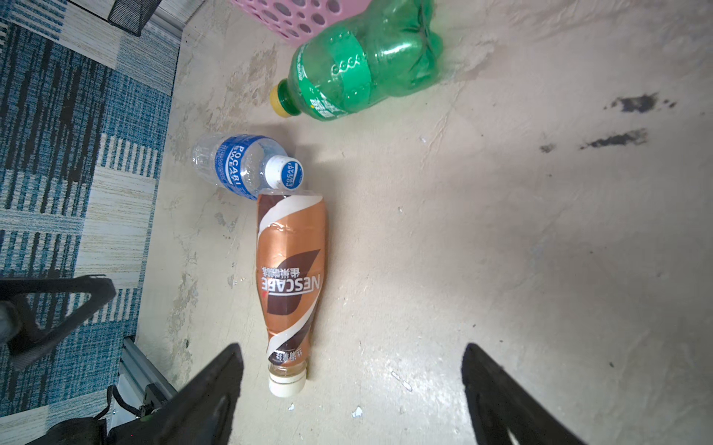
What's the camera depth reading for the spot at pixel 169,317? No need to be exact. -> 44 centimetres
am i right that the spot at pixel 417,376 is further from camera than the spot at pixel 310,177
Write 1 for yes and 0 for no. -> 0
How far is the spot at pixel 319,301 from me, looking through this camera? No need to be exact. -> 23 centimetres
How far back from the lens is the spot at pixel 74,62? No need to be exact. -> 52 centimetres
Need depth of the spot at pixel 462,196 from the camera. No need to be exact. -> 17 centimetres
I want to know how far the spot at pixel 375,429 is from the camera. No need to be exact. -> 19 centimetres
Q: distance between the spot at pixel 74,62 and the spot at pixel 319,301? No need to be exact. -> 72 centimetres
